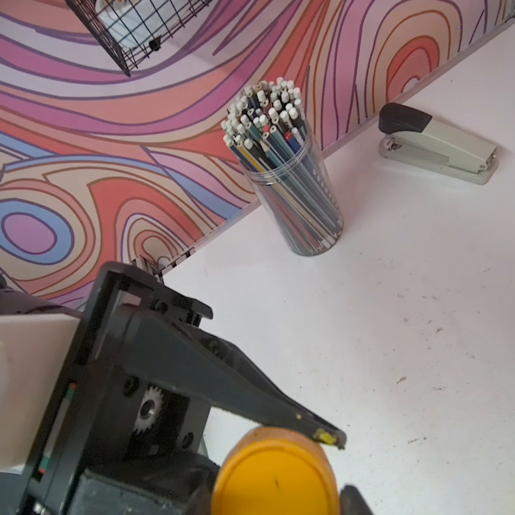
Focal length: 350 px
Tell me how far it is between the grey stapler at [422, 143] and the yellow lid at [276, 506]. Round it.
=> 18 in
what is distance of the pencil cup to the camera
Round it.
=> 15 in
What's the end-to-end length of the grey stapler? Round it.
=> 6 in
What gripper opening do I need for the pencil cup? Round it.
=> 3 in
